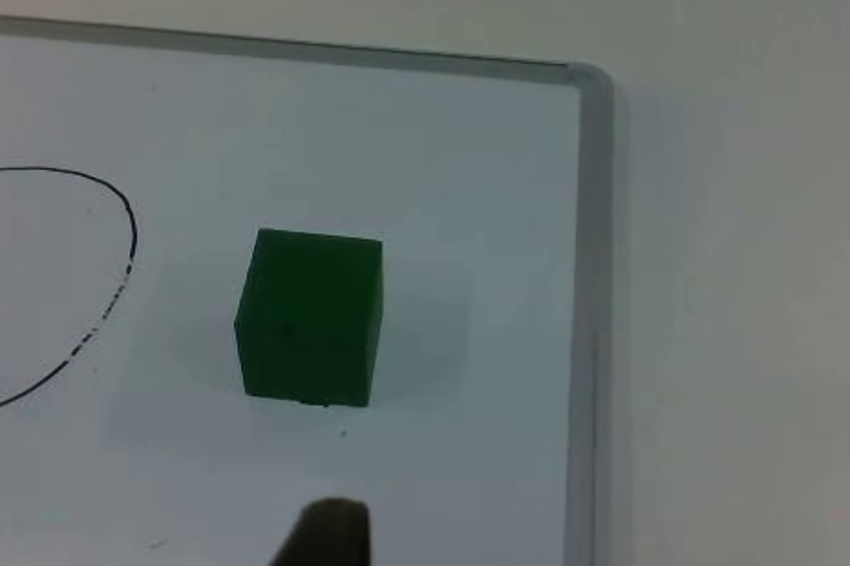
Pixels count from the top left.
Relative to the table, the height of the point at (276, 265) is 53 millimetres.
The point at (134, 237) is 0 millimetres above the table.
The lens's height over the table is 374 millimetres.
